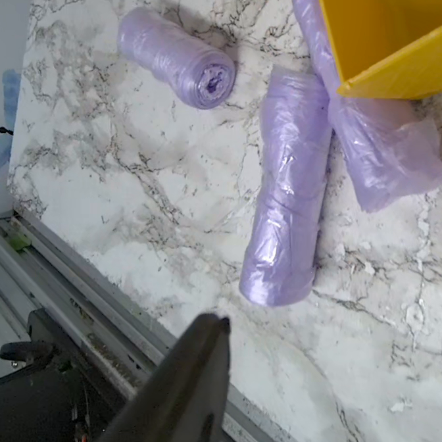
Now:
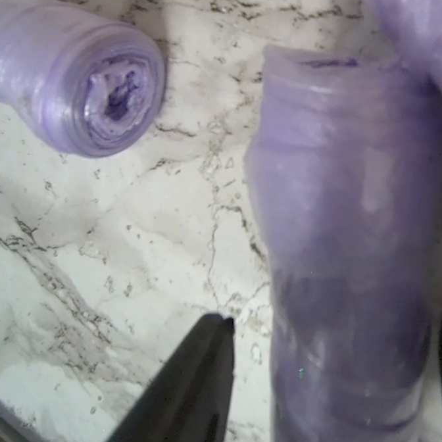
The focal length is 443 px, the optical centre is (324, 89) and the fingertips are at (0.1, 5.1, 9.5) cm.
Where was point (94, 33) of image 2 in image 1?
[208, 52]
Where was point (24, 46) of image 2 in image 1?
[179, 54]
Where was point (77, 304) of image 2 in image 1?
[164, 202]
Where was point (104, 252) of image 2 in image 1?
[186, 170]
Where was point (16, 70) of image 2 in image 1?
[174, 63]
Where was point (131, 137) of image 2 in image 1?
[215, 103]
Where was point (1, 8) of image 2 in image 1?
[169, 37]
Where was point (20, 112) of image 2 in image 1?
[170, 82]
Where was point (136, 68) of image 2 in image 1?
[222, 71]
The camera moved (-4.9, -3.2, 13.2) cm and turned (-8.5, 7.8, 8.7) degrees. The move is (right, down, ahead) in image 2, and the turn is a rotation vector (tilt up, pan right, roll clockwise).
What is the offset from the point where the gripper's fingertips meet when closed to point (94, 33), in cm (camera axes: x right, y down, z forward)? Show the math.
Match in image 1: (208, 52)
Lens distortion: small, but non-square pixels can throw off triangulation
Depth ≈ 11.5 cm
Right of the camera = (x - centre x) * depth / focal length = (94 - 324) * 11.5 / 443 = -6.0 cm
Down from the camera = (y - centre y) * depth / focal length = (33 - 89) * 11.5 / 443 = -1.5 cm
From the fingertips = (right, down, depth) - fingertips = (-6.0, -1.5, 11.5) - (0.1, 5.1, 9.5) = (-6.1, -6.6, 2.0) cm
Would closing now pinch that exact spot? no
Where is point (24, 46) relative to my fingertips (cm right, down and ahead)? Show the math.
Match in image 1: (179, 54)
Lens distortion: small
With the camera's turn undone = (179, 54) rotated by (8.5, -7.8, -8.7) degrees = (96, 12)
Shift in x = 96 - 24 = 72 px
Pixels from centre = 96 - 324 = -228 px
Depth = (focal length * move right - pixels from centre * move ahead) / shift = (443 * (-4.9) - (-228) * 13.2) / 72 = (-2170.7 - (-3009.6)) / 72 = 838.9 / 72 = 11.7 cm
Right of the camera = (x - centre x) * depth / focal length = (24 - 324) * 11.7 / 443 = -7.9 cm
Down from the camera = (y - centre y) * depth / focal length = (46 - 89) * 11.7 / 443 = -1.1 cm
From the fingertips = (right, down, depth) - fingertips = (-7.9, -1.1, 11.7) - (0.1, 5.1, 9.5) = (-8.0, -6.2, 2.2) cm
Would closing now pinch that exact spot? no
